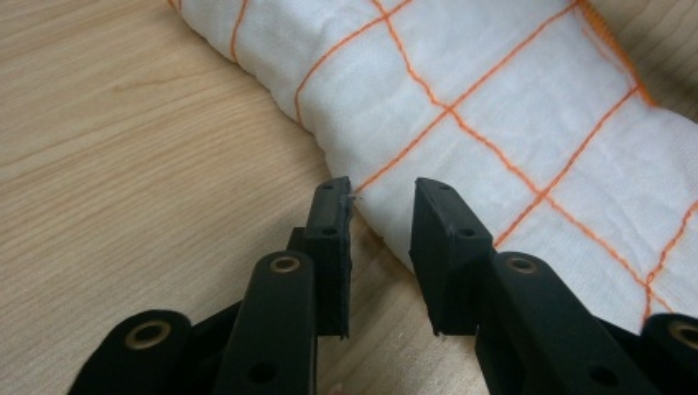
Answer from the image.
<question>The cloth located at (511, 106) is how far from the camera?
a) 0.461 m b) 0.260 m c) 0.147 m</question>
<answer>c)</answer>
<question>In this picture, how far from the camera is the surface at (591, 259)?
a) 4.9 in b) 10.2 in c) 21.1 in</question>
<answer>a)</answer>
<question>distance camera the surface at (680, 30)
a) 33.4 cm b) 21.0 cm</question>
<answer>b)</answer>
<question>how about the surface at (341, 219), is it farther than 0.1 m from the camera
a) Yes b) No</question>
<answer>b)</answer>
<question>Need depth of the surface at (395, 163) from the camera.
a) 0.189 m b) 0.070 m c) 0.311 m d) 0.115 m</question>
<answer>d)</answer>
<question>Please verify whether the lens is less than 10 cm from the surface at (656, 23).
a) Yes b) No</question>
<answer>b)</answer>
